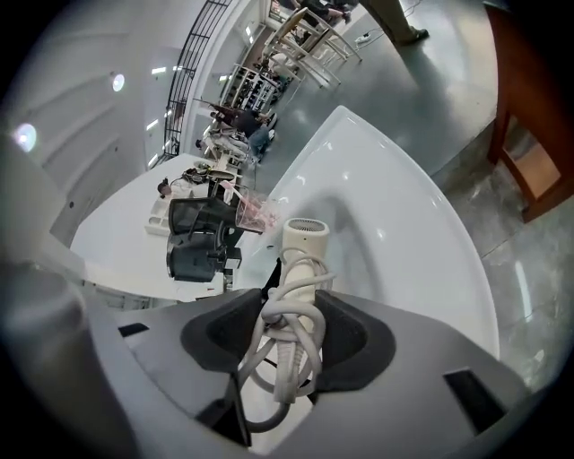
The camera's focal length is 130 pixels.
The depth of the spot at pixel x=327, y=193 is 211 mm.
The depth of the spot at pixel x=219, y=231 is 302 mm.
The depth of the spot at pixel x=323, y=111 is 1053 mm.
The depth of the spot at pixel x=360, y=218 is 151 mm.
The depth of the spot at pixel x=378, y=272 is 122 mm.
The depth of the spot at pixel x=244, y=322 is 73 mm.
